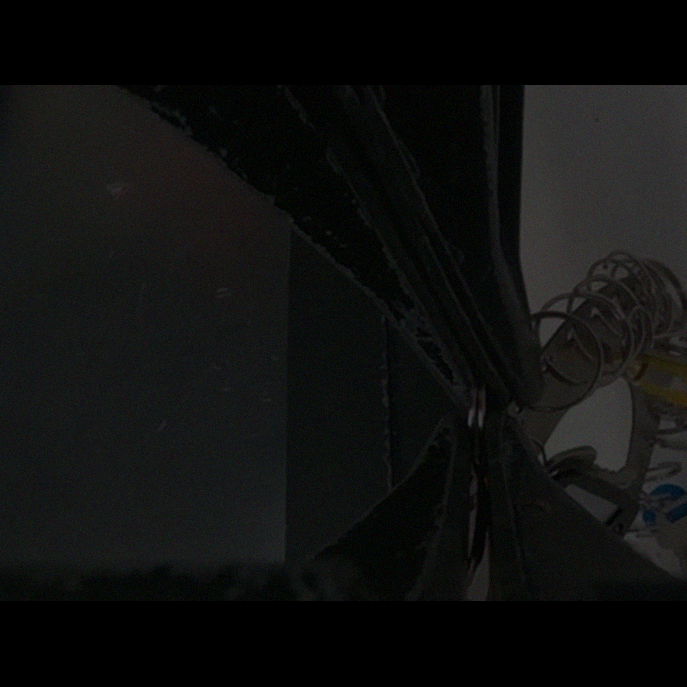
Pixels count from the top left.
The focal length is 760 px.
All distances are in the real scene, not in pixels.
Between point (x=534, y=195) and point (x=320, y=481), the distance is 19.0 centimeters.
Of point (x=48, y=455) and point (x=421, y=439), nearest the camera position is point (x=421, y=439).
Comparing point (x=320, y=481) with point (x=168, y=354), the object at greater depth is point (x=168, y=354).
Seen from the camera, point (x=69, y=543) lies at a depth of 51.4 centimeters.
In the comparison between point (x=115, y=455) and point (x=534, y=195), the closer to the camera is point (x=534, y=195).
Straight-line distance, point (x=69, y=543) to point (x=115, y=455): 6.1 centimeters.
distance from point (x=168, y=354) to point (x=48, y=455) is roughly 11.2 centimeters
